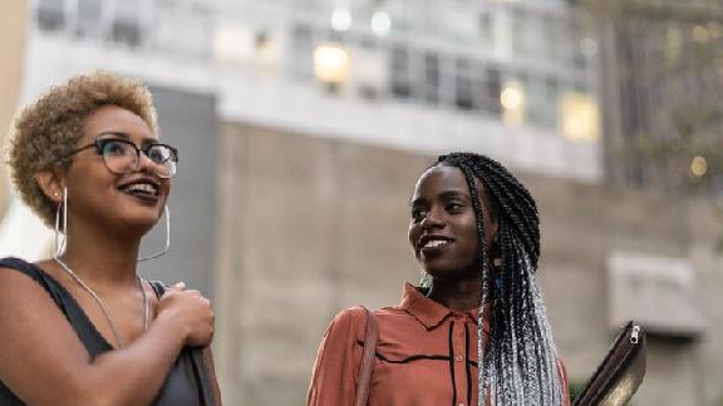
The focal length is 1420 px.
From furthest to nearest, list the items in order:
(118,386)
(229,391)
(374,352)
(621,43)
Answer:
(621,43), (229,391), (374,352), (118,386)

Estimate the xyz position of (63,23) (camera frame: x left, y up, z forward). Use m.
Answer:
(8.44, 5.10, 40.50)

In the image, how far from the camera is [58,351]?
3020 millimetres

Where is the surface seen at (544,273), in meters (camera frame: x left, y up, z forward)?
(-3.12, -1.21, 24.31)

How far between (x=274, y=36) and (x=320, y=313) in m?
24.1

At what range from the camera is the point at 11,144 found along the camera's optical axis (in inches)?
140

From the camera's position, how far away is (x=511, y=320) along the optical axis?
4.13m

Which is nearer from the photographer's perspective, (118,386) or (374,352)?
(118,386)

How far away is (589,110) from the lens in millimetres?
48950

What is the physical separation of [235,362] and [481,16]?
29173 mm

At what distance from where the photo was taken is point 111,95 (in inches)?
139

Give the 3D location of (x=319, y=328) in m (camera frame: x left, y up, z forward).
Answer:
(0.66, -1.97, 22.21)

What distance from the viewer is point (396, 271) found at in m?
23.0

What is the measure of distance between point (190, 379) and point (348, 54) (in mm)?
42548

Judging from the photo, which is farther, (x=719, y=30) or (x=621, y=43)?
(x=621, y=43)

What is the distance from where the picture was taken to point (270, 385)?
21.7 metres

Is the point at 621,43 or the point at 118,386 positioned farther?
the point at 621,43

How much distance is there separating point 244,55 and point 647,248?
21.8m

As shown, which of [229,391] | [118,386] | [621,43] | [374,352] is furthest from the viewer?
[621,43]

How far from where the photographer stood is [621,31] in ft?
123

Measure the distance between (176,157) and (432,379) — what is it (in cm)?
102

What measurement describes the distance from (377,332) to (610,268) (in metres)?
21.0

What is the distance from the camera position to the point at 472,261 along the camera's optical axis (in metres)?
4.21
